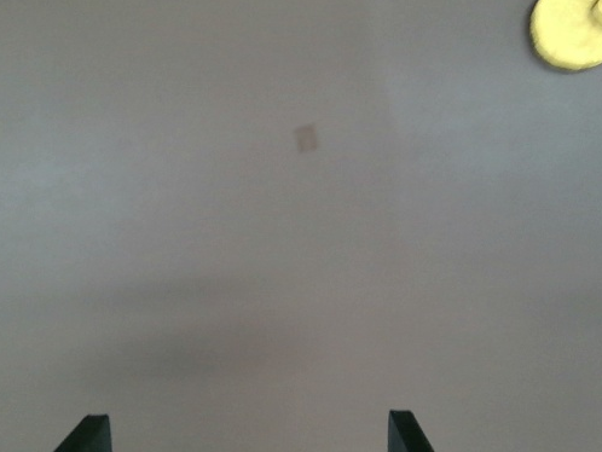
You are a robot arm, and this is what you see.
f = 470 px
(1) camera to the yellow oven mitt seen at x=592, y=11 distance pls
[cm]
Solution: It's roughly 50.8 cm from the lens.
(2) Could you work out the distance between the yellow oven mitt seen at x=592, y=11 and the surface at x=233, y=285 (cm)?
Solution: Straight line: 49.1 cm.
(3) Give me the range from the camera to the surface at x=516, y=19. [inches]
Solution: Roughly 20.8 in.
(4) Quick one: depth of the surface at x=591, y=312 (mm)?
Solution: Approximately 543 mm.
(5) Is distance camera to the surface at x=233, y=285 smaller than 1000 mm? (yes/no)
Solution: Yes
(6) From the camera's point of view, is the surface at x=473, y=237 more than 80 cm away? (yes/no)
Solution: No
